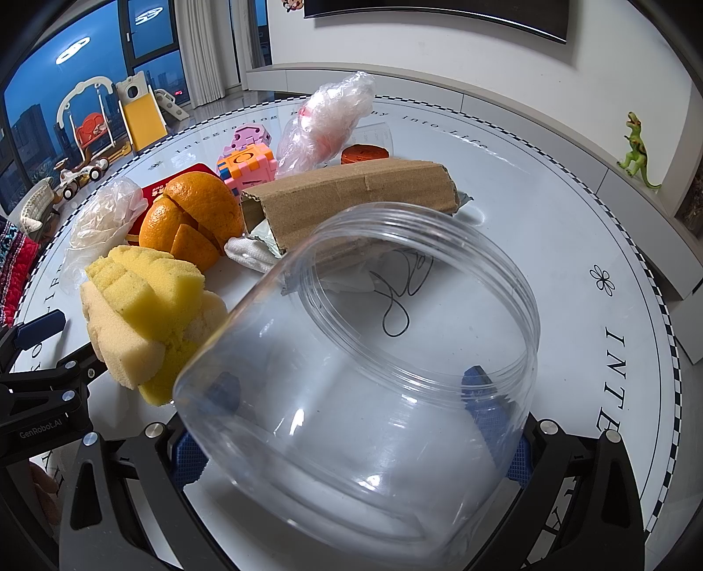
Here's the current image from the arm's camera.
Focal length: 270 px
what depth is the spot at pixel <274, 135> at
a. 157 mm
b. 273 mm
b

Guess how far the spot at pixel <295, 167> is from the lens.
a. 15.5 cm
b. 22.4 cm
a

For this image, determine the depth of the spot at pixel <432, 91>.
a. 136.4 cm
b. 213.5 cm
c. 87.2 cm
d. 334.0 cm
c

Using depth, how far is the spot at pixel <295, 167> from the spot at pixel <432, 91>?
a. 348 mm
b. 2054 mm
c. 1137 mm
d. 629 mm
c

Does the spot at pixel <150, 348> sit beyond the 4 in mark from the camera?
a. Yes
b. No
b

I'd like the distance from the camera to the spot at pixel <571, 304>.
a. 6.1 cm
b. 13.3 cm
b

